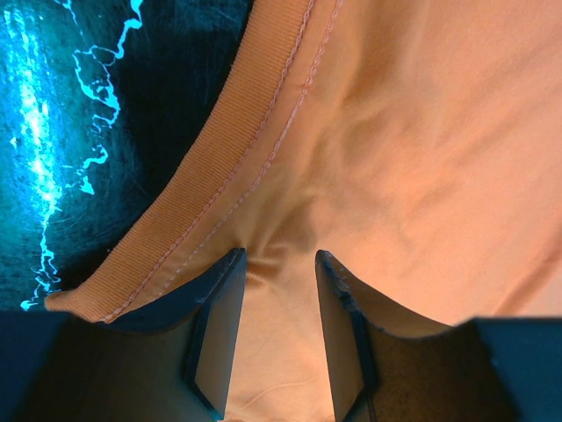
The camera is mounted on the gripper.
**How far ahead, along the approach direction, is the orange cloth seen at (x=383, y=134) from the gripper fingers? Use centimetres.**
It's 3.4 cm.

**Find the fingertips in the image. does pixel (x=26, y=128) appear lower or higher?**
Pixel (x=26, y=128) is higher in the image.

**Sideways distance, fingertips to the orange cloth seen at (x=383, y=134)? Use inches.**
Just about 1.7 in to the right.

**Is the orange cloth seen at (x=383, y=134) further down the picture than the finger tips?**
No.

